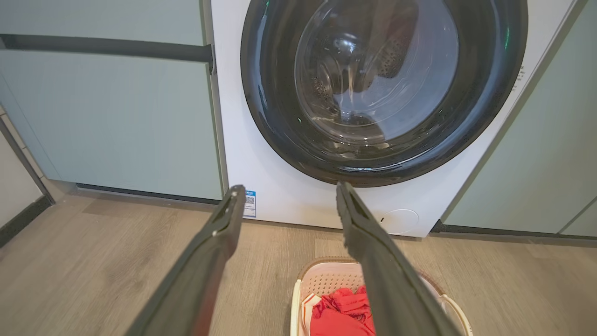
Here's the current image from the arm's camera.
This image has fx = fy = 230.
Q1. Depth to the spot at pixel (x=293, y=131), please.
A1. 0.495 meters

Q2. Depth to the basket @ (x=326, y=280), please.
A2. 0.515 meters

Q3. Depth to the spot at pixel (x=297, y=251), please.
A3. 0.660 meters

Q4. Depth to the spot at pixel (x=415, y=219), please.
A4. 0.656 meters

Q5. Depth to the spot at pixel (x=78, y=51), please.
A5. 0.439 meters

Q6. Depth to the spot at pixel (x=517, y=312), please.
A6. 0.565 meters

